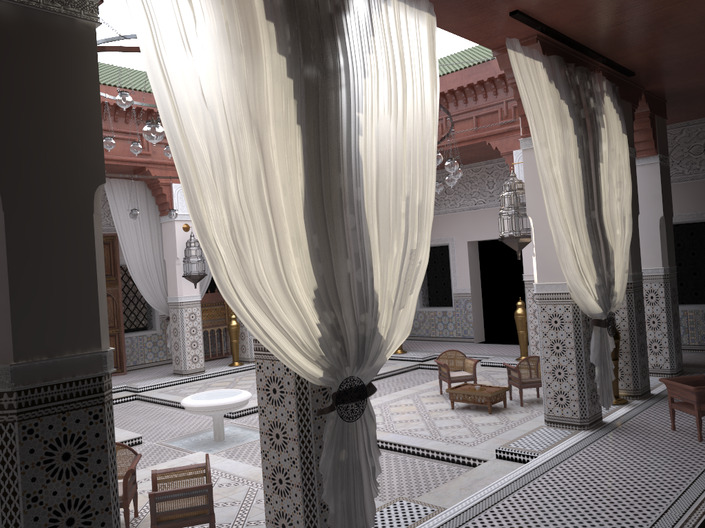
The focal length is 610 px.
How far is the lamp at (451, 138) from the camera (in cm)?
348.1
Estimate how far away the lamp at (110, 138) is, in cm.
391.7
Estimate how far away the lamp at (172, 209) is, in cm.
504.1
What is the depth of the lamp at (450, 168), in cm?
409.2
